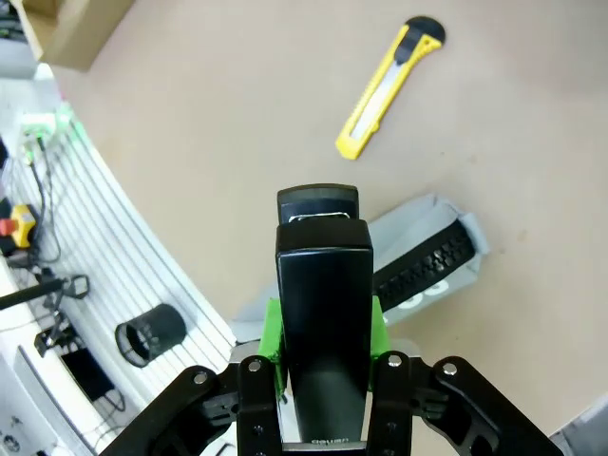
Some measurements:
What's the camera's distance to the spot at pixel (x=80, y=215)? Approximately 1.329 metres.
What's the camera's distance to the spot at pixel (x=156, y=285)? Approximately 1.252 metres.
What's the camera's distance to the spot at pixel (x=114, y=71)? Approximately 0.342 metres.
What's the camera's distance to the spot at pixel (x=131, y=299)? Approximately 1.297 metres.
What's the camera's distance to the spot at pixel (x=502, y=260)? Approximately 0.262 metres.
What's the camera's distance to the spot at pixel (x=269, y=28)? Approximately 0.288 metres.
